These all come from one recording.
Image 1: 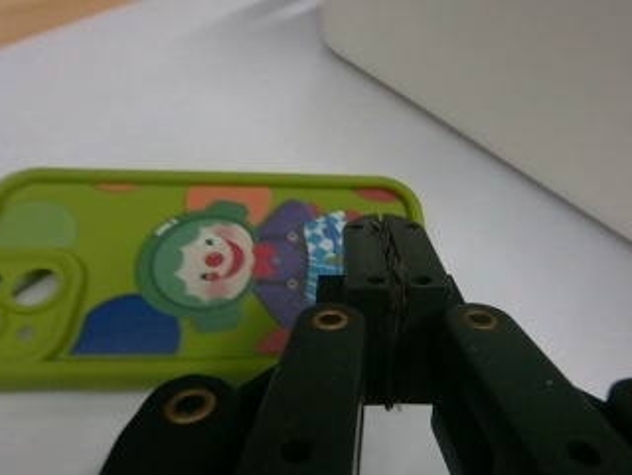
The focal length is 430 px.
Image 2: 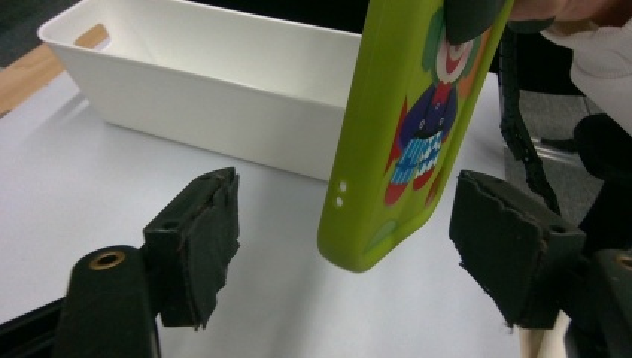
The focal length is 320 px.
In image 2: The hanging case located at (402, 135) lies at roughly 3.4 in from the camera.
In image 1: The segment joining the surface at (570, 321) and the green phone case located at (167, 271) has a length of 5.5 in.
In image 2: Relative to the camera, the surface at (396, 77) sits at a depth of 3.0 in.
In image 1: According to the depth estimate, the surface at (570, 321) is 5.8 in from the camera.
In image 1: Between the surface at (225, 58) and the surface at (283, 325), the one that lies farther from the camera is the surface at (225, 58).
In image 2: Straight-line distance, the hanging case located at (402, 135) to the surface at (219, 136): 8.8 in.
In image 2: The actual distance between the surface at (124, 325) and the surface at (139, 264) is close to 0.6 in.
